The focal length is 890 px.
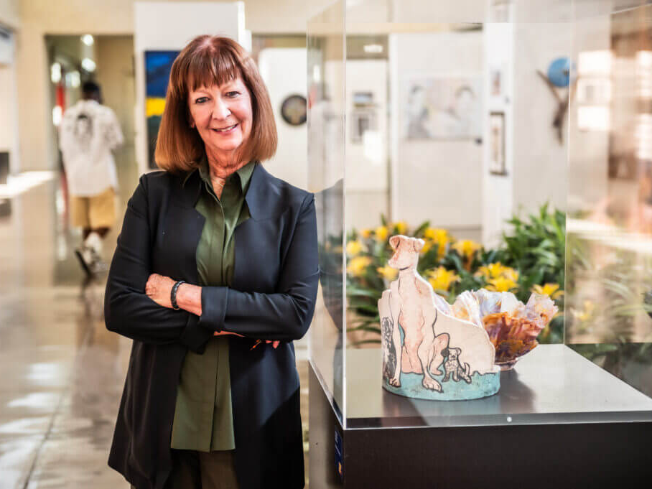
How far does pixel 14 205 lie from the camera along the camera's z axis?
15957mm

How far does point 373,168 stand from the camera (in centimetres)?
745

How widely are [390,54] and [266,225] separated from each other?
27.2 ft

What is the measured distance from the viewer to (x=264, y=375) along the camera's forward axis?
201 cm

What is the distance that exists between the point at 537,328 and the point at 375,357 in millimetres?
425

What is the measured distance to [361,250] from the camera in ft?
16.4

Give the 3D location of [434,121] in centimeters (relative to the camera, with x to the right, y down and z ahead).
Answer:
(127, -145, 1047)

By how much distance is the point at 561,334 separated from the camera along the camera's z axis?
3.00 metres

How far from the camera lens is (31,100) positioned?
23.7 metres

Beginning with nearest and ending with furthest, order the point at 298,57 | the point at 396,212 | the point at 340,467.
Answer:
the point at 340,467 < the point at 396,212 < the point at 298,57

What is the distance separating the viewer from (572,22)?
2610 mm

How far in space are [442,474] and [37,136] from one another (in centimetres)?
2369

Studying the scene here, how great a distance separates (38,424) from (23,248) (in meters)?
6.83

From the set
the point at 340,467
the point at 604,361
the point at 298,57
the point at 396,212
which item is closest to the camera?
the point at 340,467

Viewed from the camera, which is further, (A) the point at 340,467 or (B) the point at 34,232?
(B) the point at 34,232

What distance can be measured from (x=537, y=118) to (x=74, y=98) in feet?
92.2

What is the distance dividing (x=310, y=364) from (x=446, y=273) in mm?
2236

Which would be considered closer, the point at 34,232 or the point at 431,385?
the point at 431,385

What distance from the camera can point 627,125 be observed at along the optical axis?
233 centimetres

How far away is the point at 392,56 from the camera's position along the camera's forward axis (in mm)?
10037

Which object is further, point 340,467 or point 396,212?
point 396,212

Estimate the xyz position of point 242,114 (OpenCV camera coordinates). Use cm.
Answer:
(-19, -29, 197)

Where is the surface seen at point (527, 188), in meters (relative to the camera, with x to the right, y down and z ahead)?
(1.92, -0.54, 8.50)
